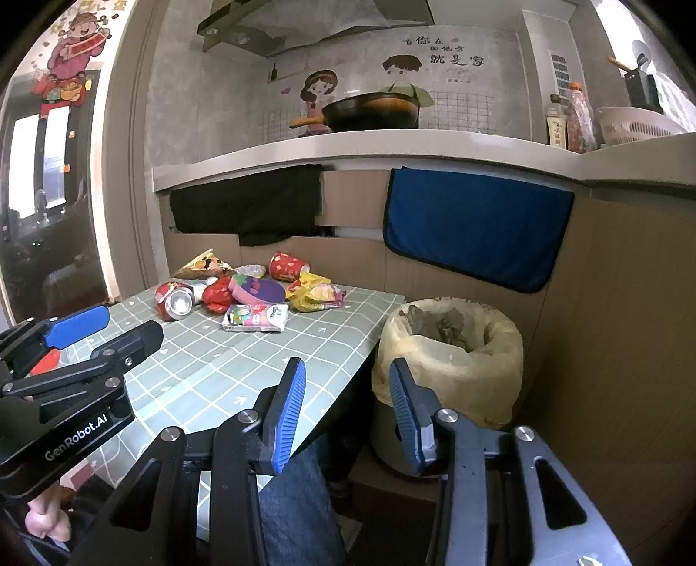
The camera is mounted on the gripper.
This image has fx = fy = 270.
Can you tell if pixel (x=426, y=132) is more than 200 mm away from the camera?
yes
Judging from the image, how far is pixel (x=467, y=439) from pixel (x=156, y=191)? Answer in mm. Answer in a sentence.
The 3D distance between pixel (x=467, y=439) and pixel (x=156, y=191) comes to 1193 mm.
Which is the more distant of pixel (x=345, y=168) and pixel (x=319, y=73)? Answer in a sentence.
Comparing pixel (x=345, y=168) with pixel (x=319, y=73), the object at greater depth is pixel (x=319, y=73).
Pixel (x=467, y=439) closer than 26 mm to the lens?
no
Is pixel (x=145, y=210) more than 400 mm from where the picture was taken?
yes
